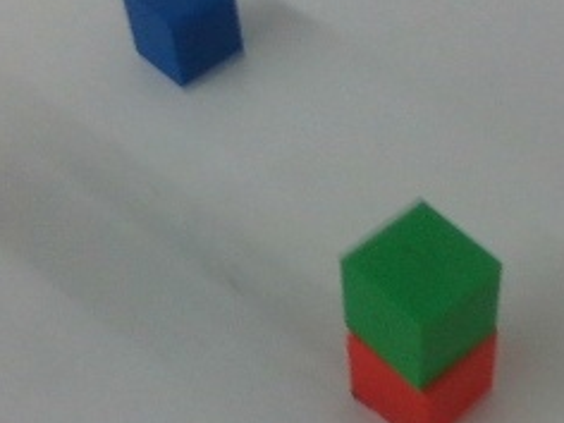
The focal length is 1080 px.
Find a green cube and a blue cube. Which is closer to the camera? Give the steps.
Green cube: pixel (417, 276), depth ~ 45.4 cm
Blue cube: pixel (182, 13), depth ~ 63.1 cm
Comparison: 45.4 < 63.1
Closer: green cube
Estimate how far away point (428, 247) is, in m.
0.461
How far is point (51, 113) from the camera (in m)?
0.659
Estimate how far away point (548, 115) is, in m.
0.644
